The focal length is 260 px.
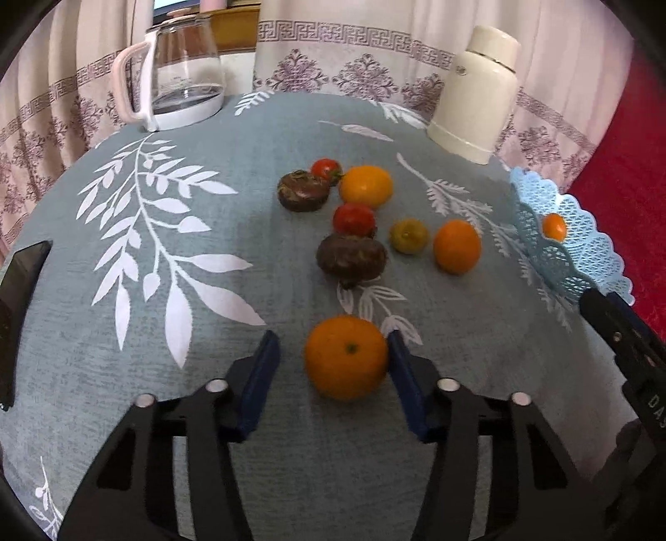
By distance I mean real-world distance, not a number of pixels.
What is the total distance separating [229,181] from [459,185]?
9.97 inches

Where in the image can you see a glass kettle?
(183, 71)

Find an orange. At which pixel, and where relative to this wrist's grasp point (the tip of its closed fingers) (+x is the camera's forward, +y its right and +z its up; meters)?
[346,358], offset (-0.032, 0.007, 0.000)

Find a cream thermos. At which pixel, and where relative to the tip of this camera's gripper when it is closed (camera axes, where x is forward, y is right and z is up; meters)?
(479,92), offset (0.134, 0.225, 0.307)

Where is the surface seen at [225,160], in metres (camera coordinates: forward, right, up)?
(0.231, -0.108, 0.116)

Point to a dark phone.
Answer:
(21, 291)

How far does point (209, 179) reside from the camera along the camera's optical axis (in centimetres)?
20.8

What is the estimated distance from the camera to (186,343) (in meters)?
0.12

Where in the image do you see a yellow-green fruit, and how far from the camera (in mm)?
[409, 236], 170 mm

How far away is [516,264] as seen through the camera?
7.76 inches

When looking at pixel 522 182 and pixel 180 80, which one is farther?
pixel 180 80

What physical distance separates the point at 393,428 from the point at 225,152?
0.29 metres

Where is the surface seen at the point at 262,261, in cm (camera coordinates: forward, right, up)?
(16.1, -4.3, 0.7)

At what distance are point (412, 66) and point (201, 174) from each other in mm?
534

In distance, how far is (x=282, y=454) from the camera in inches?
3.61

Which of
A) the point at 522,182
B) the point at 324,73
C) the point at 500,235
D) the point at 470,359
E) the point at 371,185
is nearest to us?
the point at 470,359

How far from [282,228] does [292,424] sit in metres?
0.13

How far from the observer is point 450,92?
11.87 inches

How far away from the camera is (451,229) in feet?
0.55

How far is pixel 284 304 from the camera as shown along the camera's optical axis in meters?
0.14

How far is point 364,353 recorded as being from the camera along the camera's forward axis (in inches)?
3.98

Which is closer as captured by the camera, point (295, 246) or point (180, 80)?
point (295, 246)
